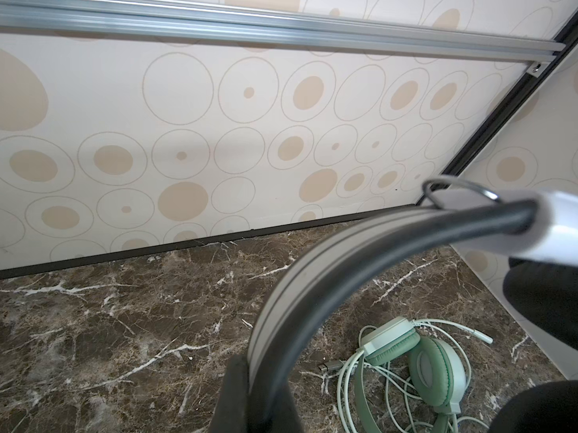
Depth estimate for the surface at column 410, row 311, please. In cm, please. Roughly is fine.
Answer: Somewhere near 64 cm.
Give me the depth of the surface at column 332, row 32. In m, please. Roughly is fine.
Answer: Estimated at 0.39 m.
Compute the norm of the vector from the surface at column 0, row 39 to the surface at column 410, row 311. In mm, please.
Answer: Straight line: 802 mm.
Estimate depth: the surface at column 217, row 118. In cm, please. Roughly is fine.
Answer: Around 44 cm.
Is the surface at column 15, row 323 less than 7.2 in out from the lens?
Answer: No.
